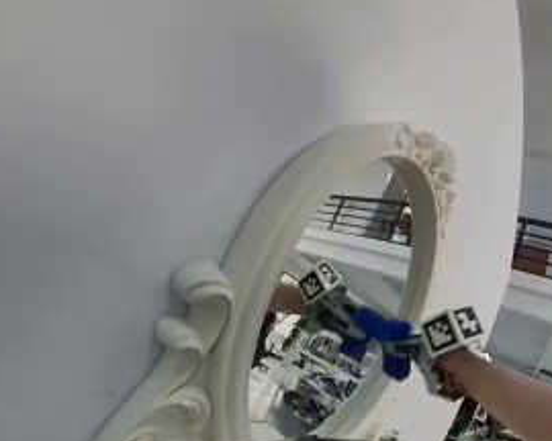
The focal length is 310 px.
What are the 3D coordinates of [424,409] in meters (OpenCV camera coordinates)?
(0.532, 0.672, 0.895)

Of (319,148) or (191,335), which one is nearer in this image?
(191,335)

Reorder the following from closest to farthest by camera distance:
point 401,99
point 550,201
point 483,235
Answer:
1. point 401,99
2. point 483,235
3. point 550,201

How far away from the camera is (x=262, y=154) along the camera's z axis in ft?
1.224

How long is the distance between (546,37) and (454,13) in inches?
186.89

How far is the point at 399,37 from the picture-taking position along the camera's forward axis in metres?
0.513

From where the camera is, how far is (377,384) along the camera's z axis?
23.75 inches

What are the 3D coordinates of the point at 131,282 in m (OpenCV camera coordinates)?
(-0.144, 0.057, 0.292)

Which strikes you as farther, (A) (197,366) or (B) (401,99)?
(B) (401,99)

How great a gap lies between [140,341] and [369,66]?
0.502m

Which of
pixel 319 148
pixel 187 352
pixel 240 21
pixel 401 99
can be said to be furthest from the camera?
pixel 401 99

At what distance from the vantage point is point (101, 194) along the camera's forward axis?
27.0cm

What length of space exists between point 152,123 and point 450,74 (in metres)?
0.701

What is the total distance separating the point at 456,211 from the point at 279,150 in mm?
658

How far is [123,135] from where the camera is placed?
27.7cm

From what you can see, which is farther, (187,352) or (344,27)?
(344,27)

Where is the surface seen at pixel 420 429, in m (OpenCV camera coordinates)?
(0.565, 0.819, 0.955)

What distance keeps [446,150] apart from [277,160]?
36.3 cm

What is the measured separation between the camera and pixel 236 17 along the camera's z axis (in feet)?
1.071

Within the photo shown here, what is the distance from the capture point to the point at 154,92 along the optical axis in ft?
0.948

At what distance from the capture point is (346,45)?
0.434 metres

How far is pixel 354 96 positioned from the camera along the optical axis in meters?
0.461

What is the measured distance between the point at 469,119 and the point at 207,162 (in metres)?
0.790
